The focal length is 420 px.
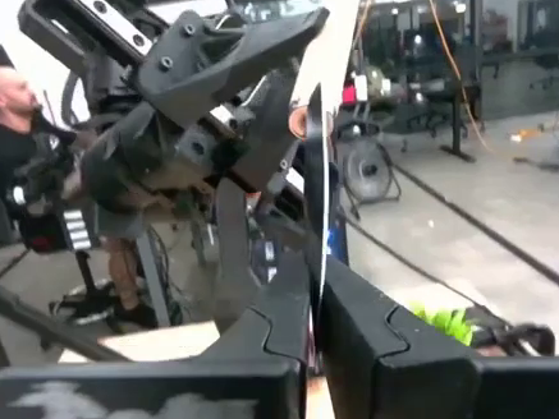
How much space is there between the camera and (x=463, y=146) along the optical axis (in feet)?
15.07

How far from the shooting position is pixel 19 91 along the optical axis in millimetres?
1531

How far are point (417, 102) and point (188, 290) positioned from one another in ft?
11.05

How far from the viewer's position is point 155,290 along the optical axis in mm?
1700

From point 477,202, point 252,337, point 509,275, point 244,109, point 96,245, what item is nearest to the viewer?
point 252,337

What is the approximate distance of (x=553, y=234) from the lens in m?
2.59

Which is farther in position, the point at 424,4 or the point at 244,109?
the point at 424,4

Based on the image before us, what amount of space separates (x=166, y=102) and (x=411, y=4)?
4.85 meters

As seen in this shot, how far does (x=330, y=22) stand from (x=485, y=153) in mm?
4689

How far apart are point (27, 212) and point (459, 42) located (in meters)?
4.50

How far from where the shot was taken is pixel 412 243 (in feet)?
9.03

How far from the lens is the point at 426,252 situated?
261.6 centimetres

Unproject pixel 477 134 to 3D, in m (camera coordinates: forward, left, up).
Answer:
(4.806, -2.303, 0.870)

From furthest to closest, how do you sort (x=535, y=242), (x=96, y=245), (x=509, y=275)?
(x=535, y=242), (x=509, y=275), (x=96, y=245)

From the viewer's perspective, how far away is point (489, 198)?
10.686 feet

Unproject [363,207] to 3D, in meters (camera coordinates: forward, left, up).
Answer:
(3.455, -0.699, 0.017)

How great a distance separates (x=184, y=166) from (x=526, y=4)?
539.6 centimetres

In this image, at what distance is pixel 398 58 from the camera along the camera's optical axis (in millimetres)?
4521

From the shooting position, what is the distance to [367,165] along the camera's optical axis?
344.0cm

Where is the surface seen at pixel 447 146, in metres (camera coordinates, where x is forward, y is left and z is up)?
(4.758, -1.923, 0.728)

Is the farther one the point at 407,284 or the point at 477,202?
the point at 477,202

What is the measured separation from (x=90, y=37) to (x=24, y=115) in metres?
1.66

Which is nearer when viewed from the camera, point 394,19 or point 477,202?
point 477,202
